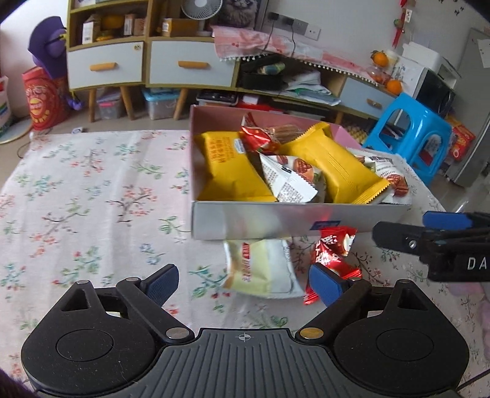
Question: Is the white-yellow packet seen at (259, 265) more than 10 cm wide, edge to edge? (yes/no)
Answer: No.

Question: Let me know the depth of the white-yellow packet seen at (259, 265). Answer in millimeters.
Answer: Around 168 mm.

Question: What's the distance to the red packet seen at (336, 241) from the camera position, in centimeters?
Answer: Around 18.1 cm.

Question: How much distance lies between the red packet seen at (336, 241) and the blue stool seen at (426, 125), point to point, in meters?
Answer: Around 1.012 m.

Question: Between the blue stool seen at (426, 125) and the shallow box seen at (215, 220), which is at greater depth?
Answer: The blue stool.

